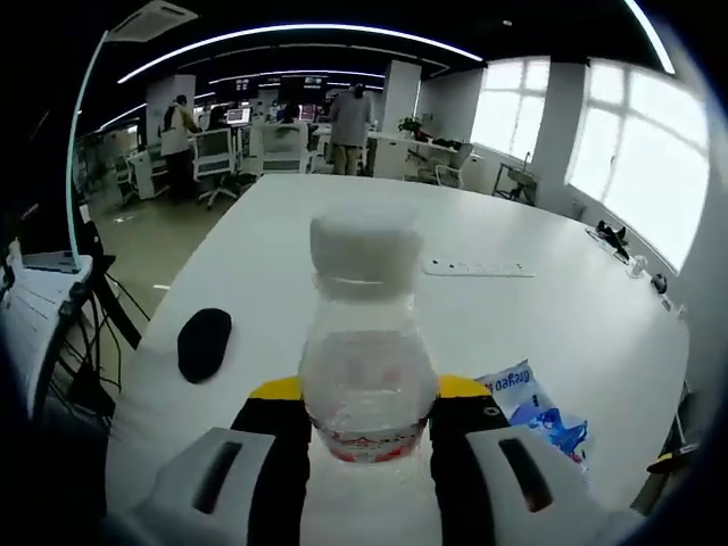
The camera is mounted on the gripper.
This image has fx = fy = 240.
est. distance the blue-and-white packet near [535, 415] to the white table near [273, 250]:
48 cm
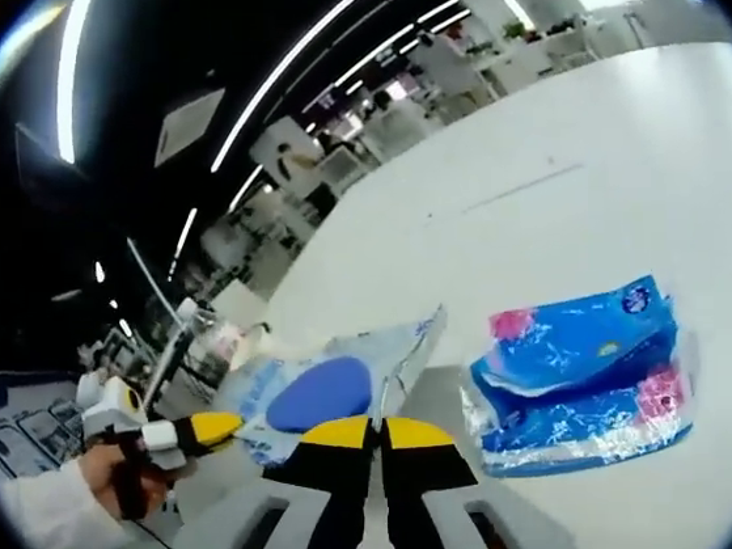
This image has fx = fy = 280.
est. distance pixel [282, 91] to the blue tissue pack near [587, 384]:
557 cm
